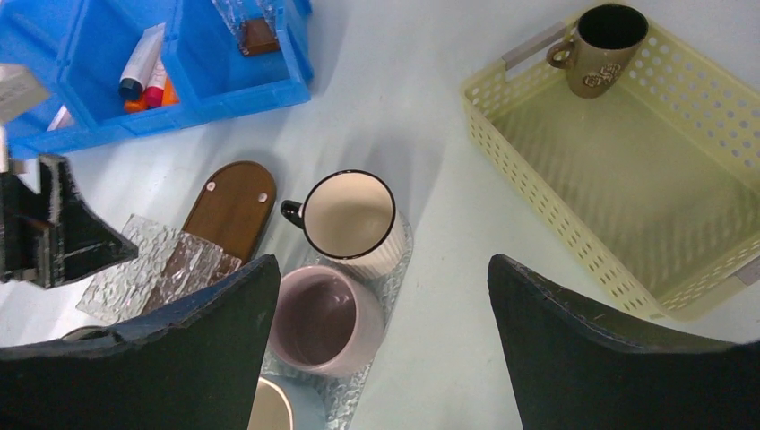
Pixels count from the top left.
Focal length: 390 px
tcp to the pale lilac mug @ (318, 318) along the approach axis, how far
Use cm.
Along the gripper's pointing direction, the pale lilac mug @ (318, 318) lies ahead of the fingertips by 9.2 cm.
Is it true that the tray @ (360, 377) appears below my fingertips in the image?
Yes.
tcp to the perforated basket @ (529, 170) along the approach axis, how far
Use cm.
Along the gripper's pointing direction, the perforated basket @ (529, 170) lies ahead of the fingertips by 17.6 cm.
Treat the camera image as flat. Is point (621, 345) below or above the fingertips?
Point (621, 345) appears below the fingertips in the camera image.
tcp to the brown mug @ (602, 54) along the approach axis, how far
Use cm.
Along the gripper's pointing direction, the brown mug @ (602, 54) lies ahead of the fingertips by 29.2 cm.
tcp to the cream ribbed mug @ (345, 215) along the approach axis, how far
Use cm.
Along the gripper's pointing direction, the cream ribbed mug @ (345, 215) lies ahead of the fingertips by 18.1 cm.
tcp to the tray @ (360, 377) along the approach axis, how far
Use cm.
Along the gripper's pointing direction, the tray @ (360, 377) lies ahead of the fingertips by 3.9 cm.
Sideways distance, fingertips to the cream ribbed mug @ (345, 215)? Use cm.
Lining my fingers up with the cream ribbed mug @ (345, 215) takes a sideways move of 4.0 cm left.
